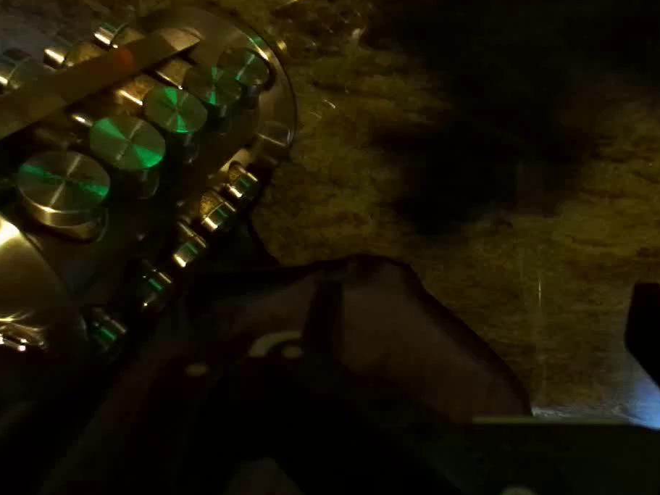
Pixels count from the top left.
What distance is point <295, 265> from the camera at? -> approximately 68.0 centimetres
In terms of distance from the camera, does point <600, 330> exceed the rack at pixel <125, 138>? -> yes
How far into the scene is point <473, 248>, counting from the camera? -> approximately 58.2 centimetres
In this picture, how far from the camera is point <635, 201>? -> approximately 48.9 centimetres
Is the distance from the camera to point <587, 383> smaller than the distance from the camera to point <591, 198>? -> no
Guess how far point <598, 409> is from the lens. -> approximately 65.8 centimetres
